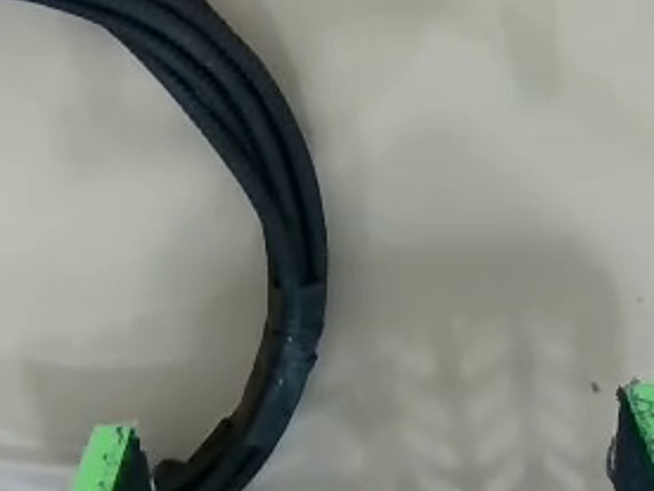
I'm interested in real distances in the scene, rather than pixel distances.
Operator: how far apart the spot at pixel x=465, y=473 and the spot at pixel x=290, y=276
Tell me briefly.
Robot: Looks like 79 mm.
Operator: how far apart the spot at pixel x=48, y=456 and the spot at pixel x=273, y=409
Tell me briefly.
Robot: Looks like 78 mm.
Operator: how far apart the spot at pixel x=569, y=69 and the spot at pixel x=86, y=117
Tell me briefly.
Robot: Looks like 107 mm.
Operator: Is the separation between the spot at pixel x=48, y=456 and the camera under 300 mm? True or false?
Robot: True.
